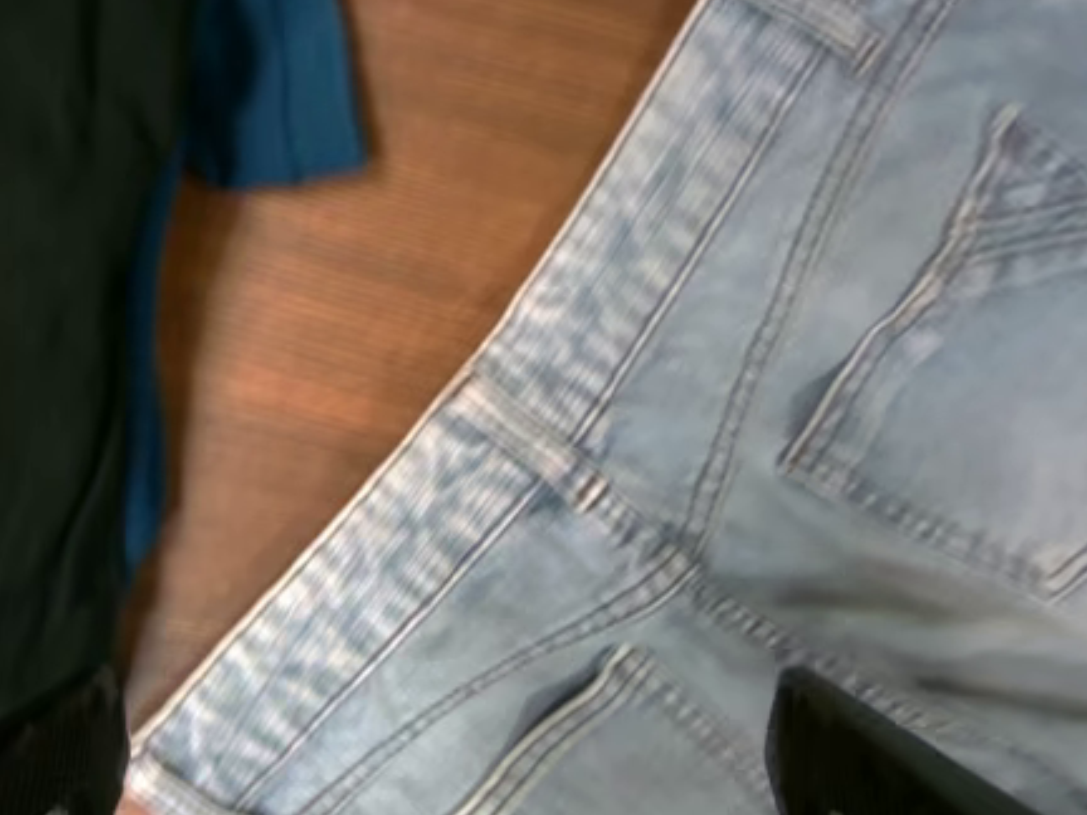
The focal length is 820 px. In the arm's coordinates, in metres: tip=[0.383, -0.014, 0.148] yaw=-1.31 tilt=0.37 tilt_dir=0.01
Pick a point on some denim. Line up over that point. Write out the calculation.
Denim: at (836, 431)
Where the gripper would land: (400, 477)
Offset right in the image ≈ 0.143 m
Offset up in the image ≈ 0.015 m
Image right, in the arm's axes = (cos(yaw), sin(yaw)) = (cos(-1.31), sin(-1.31)) = (0.258, -0.966)
Image up, in the arm's axes = (-sin(yaw), cos(yaw)) = (0.966, 0.258)
Move = offset right * image right + offset up * image up = 0.143 * (0.258, -0.966) + 0.015 * (0.966, 0.258) = (0.051, -0.134) m
Goal = tip + move = (0.383, -0.014) + (0.051, -0.134) = (0.434, -0.148) m
Length of the move = sqrt(0.051^2 + (-0.134)^2) = 0.143 m
Lined up before the move (within 0.02 m)? 0.143 >= 0.02, so no
